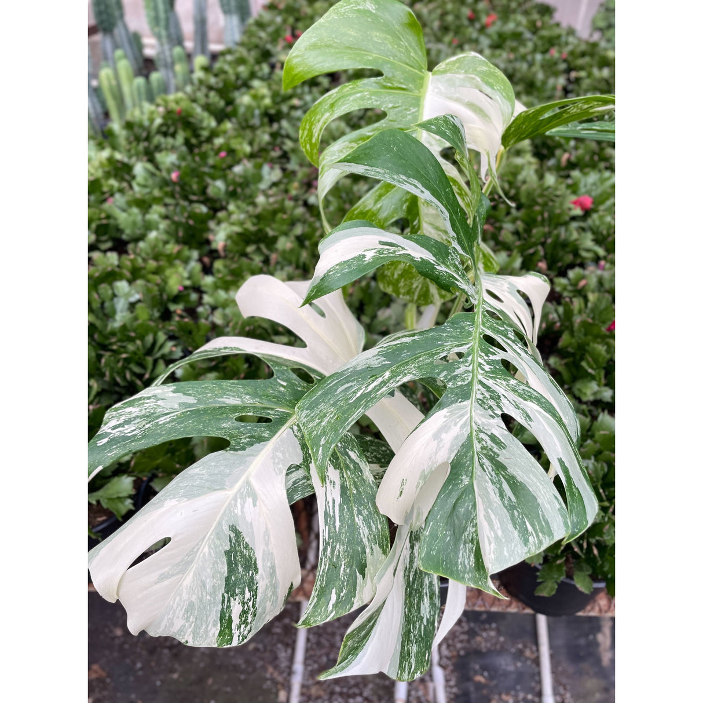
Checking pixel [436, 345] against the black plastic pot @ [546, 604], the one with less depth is pixel [436, 345].
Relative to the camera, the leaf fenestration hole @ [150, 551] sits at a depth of 84.3 cm.
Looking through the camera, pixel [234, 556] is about 61.0 cm away.
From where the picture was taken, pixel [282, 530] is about 62.8 cm away.
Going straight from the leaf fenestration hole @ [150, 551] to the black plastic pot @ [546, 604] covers 48.2 cm.
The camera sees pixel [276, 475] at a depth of 64.5 cm.
